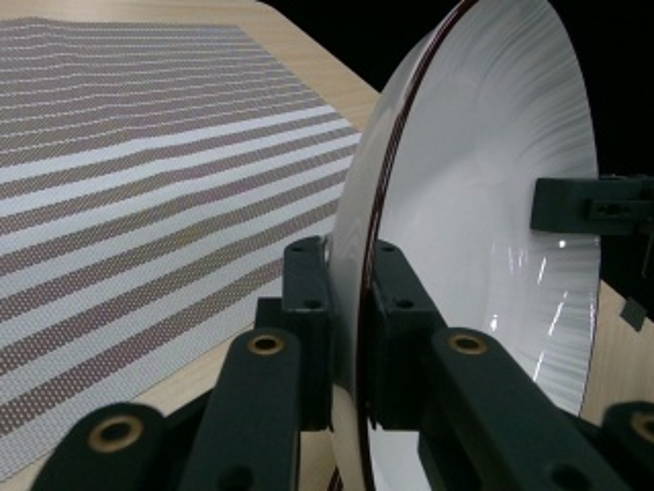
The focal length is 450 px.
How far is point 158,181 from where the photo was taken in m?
0.28

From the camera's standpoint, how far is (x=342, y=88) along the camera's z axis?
501 mm

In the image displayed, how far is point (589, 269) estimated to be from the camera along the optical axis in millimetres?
191

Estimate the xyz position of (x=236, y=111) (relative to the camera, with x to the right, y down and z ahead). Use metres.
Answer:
(-0.078, -0.114, 0.374)

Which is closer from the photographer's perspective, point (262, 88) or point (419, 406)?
point (419, 406)

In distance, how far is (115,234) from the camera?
0.785ft

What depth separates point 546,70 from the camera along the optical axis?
15.6 cm

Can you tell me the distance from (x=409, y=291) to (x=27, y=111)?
29.6 cm

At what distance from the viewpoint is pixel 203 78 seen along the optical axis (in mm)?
386

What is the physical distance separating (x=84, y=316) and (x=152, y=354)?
36 mm

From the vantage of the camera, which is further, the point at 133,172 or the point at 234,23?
the point at 234,23

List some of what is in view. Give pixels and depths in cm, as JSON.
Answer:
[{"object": "plate", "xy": [485, 185], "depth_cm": 17.6}]

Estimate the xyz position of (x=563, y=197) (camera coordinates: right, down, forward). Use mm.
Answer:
(100, -20, 193)

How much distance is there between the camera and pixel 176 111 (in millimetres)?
338

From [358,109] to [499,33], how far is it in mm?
365

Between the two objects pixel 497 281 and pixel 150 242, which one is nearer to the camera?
pixel 497 281

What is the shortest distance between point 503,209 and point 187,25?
1.293 ft

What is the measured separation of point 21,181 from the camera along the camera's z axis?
0.771 feet
